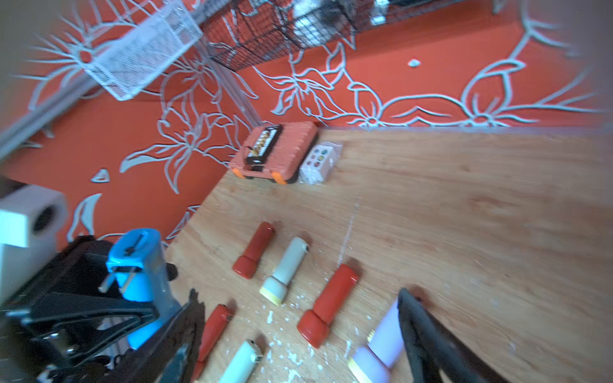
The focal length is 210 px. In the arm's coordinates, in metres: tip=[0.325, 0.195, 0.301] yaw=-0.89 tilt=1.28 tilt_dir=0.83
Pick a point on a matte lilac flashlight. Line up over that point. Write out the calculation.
Matte lilac flashlight: at (373, 359)
Going straight down, the gripper lands at: (399, 380)
Gap right in the picture ≈ -0.021 m
Gap up in the picture ≈ 0.016 m
Picture right, in the arm's axes = (cos(yaw), sin(yaw)) = (cos(-0.89), sin(-0.89)) = (0.629, -0.777)
Picture up, in the arm's axes = (-sin(yaw), cos(yaw)) = (0.777, 0.629)
Move = gap right * picture right + gap up * picture up = -0.021 * (0.629, -0.777) + 0.016 * (0.777, 0.629) = (-0.001, 0.026) m
New position = tip + move = (0.325, 0.195) + (-0.001, 0.026) = (0.324, 0.221) m
Length of the move = sqrt((-0.001)^2 + 0.026^2) = 0.026 m
Lined up before moving (within 0.02 m)? 0.026 >= 0.02, so no
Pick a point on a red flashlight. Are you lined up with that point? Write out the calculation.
Red flashlight: at (316, 321)
Going straight down, the gripper lands at: (399, 380)
Gap right in the picture ≈ -0.098 m
Gap up in the picture ≈ 0.065 m
Picture right, in the arm's axes = (cos(yaw), sin(yaw)) = (cos(-0.89), sin(-0.89)) = (0.629, -0.777)
Picture up, in the arm's axes = (-sin(yaw), cos(yaw)) = (0.777, 0.629)
Move = gap right * picture right + gap up * picture up = -0.098 * (0.629, -0.777) + 0.065 * (0.777, 0.629) = (-0.011, 0.117) m
New position = tip + move = (0.325, 0.195) + (-0.011, 0.117) = (0.314, 0.312) m
Length of the move = sqrt((-0.011)^2 + 0.117^2) = 0.118 m
Lined up (within 0.02 m)? 0.118 >= 0.02, so no
